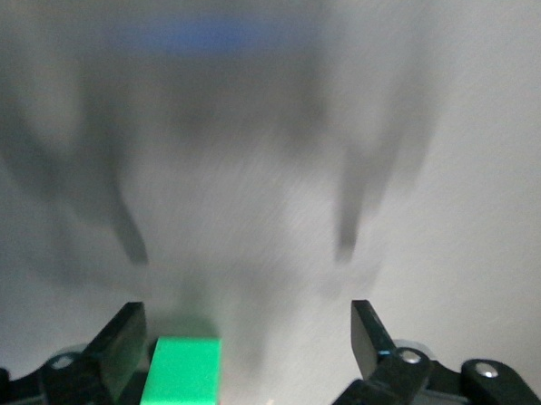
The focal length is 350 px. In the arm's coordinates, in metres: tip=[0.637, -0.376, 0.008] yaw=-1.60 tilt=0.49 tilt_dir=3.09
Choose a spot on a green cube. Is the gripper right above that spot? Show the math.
Green cube: at (184, 369)
Where the gripper would land: (250, 303)
Offset right in the image ≈ -0.033 m
Offset up in the image ≈ -0.027 m
Image right, in the arm's axes = (cos(yaw), sin(yaw)) = (cos(-1.60), sin(-1.60)) = (-0.029, -1.000)
Image up, in the arm's axes = (-sin(yaw), cos(yaw)) = (1.000, -0.029)
Move = offset right × image right + offset up × image up = -0.033 × (-0.029, -1.000) + (-0.027) × (1.000, -0.029) = (-0.026, 0.034) m
Goal = tip + move = (0.637, -0.376) + (-0.026, 0.034) = (0.611, -0.342) m
Length of the move = √((-0.026)² + 0.034²) = 0.043 m
Lined up (within 0.02 m)? 0.043 ≥ 0.02, so no
